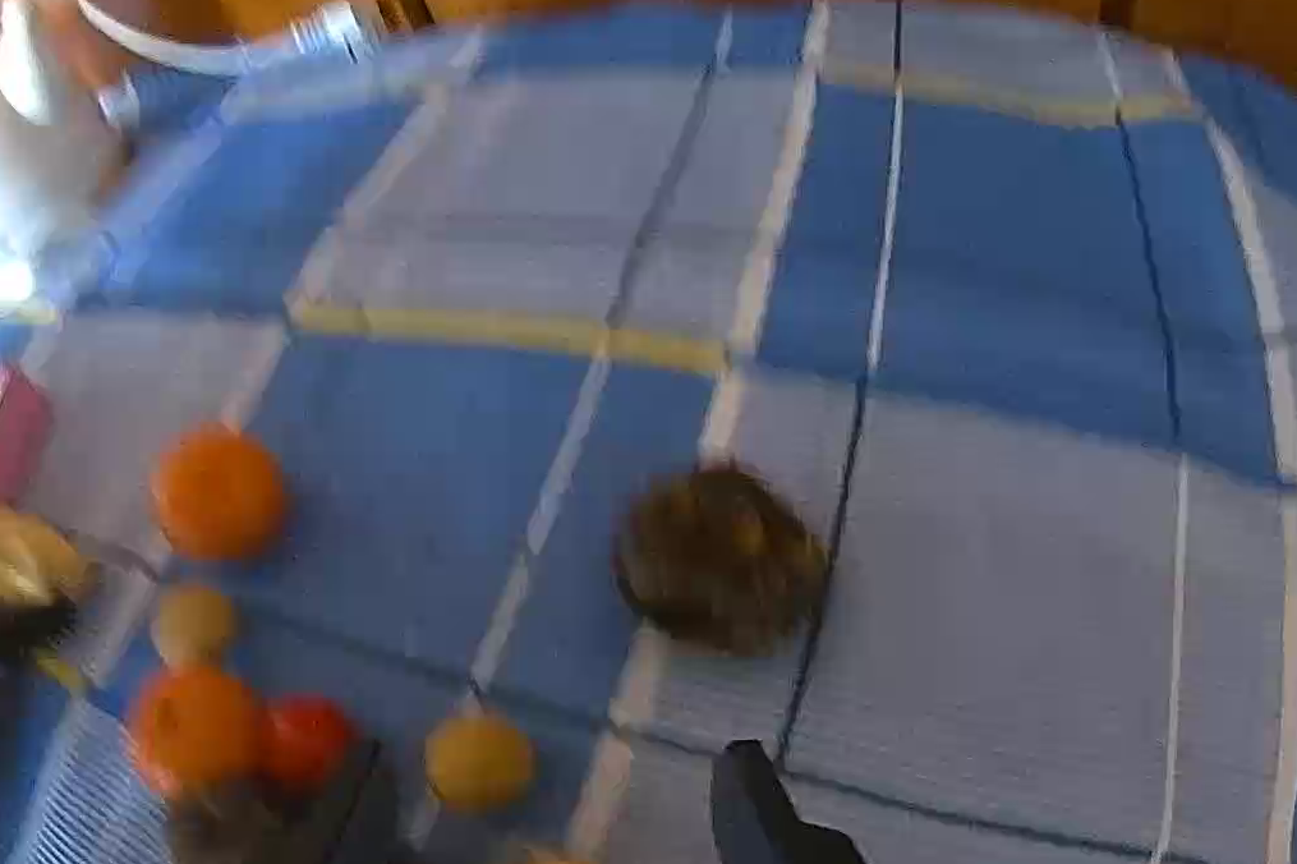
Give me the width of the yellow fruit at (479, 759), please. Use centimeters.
2.4 cm.
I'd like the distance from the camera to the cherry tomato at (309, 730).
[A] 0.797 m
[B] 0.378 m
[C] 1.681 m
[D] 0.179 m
D
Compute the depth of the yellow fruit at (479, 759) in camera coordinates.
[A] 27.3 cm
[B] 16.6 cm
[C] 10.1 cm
B
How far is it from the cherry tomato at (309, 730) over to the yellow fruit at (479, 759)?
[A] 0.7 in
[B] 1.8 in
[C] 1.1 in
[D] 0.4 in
B
